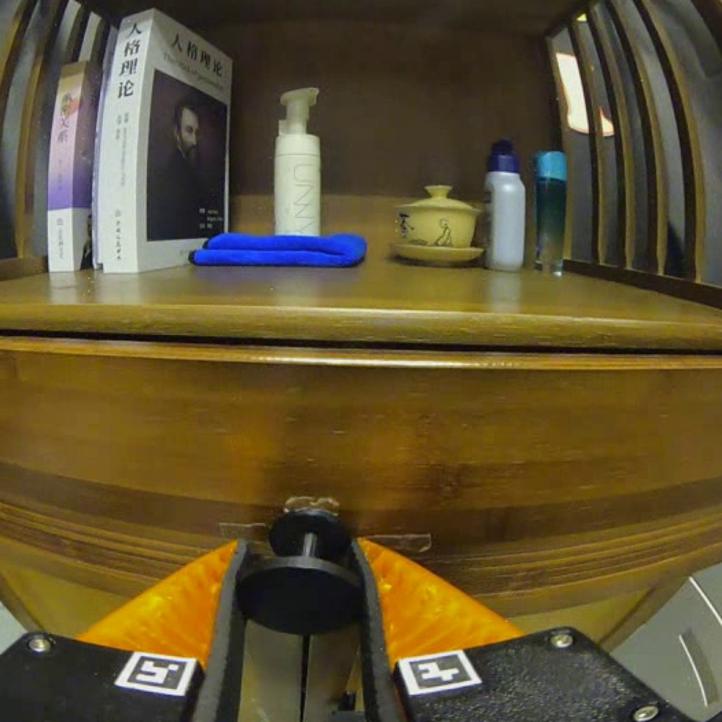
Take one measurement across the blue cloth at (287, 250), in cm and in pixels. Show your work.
Actual span ≈ 14.1 cm
Edge pixels: (198, 250), (364, 250)
Span in the image = 364 - 198 = 166 px
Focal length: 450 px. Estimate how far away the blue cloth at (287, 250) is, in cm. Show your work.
Distance = focal length * actual span / span in the image = 450 * 14.1 / 166 = 38.2 cm
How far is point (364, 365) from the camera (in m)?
0.152
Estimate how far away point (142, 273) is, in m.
0.313
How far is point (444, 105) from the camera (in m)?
0.439
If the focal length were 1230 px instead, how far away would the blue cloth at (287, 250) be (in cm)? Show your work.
Distance = focal length * actual span / span in the image = 1230 * 14.1 / 166 = 104.5 cm
